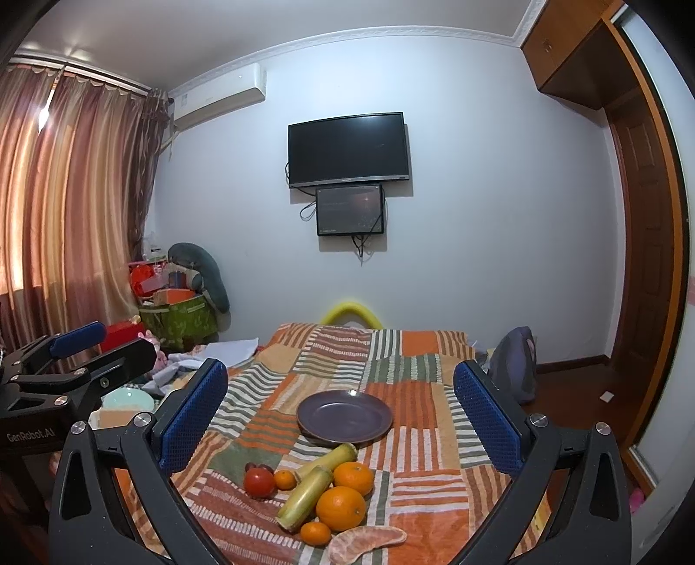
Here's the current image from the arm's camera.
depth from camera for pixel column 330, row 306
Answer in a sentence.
Seen from the camera, pixel column 330, row 306 lies at a depth of 1.697 m.
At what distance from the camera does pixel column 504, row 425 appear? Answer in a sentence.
Seen from the camera, pixel column 504, row 425 lies at a depth of 0.068 m.
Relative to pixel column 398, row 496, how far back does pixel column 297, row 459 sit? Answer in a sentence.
With pixel column 398, row 496 set to zero depth, pixel column 297, row 459 sits at 0.085 m.
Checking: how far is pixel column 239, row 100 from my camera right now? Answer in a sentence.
Looking through the camera, pixel column 239, row 100 is about 1.516 m away.
